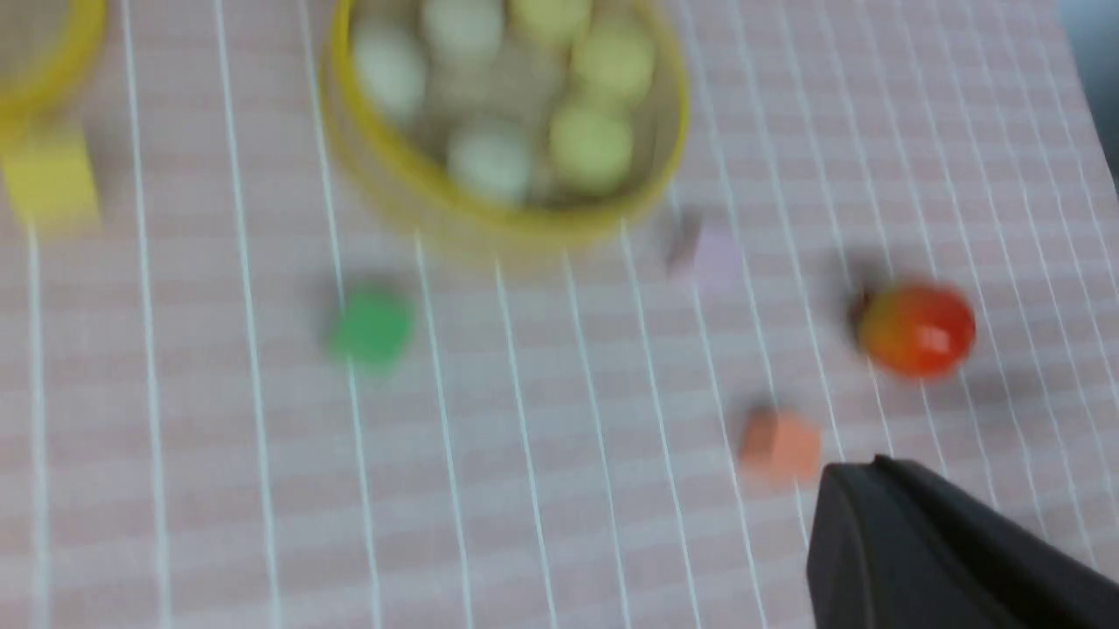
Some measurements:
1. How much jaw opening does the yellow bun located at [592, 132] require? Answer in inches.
about 2.0 inches
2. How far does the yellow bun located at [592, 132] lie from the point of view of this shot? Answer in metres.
about 0.486 metres
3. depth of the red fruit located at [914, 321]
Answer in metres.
about 0.531 metres
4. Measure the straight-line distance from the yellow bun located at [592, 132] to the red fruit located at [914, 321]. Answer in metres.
about 0.251 metres
